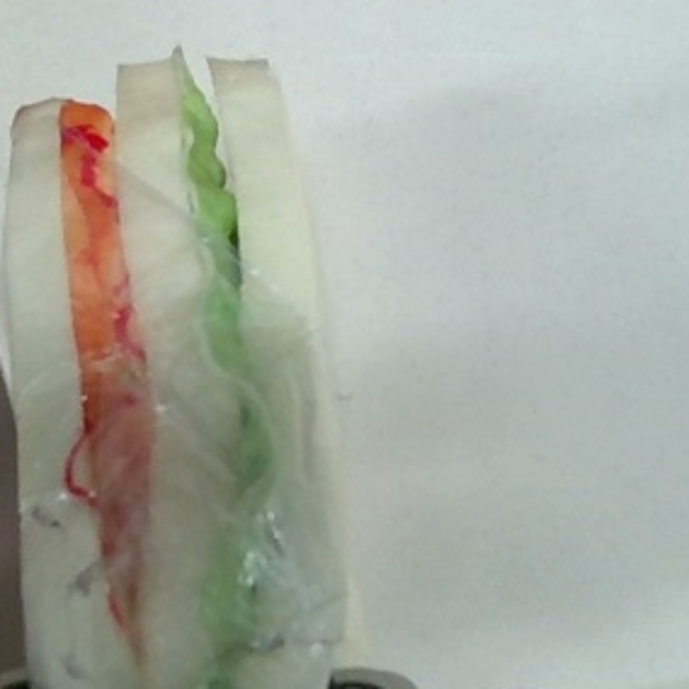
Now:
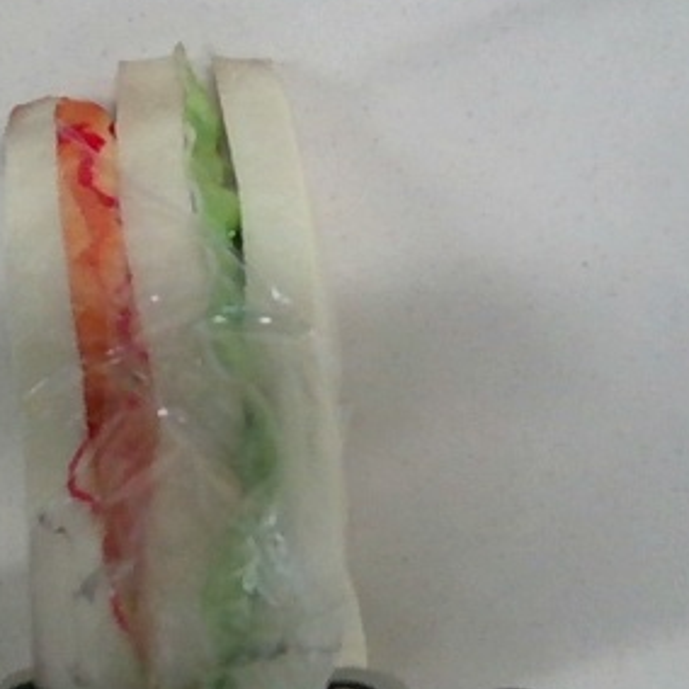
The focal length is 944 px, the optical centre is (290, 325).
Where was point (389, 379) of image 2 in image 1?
[473, 398]
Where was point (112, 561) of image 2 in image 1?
moved
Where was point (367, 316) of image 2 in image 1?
[457, 352]
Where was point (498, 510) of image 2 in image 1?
[554, 495]
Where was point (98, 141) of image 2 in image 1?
moved
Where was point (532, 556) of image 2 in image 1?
[580, 530]
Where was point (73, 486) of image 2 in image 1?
moved
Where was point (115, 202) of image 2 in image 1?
moved
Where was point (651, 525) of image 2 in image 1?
[668, 505]
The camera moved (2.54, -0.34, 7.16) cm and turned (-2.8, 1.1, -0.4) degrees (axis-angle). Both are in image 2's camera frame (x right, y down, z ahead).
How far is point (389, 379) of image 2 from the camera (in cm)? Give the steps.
Same point in image 1: (473, 398)
Lens distortion: small
Corrected for the turn = (473, 398) rotated by (2.8, -1.1, 0.4) degrees = (453, 353)
Disparity in x = 453 - 389 = 64 px
Pixels from centre = 453 - 290 = 163 px
Depth = (focal length * move right - pixels from centre * move ahead) / disparity = (944 * 2.54 - 163 * 7.16) / 64 = (2397.76 - 1167.08) / 64 = 1230.68 / 64 = 19.2 cm
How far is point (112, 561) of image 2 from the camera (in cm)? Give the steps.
Same point in image 1: it moved, so can't triangulate
Estimated depth ~ 11.7 cm
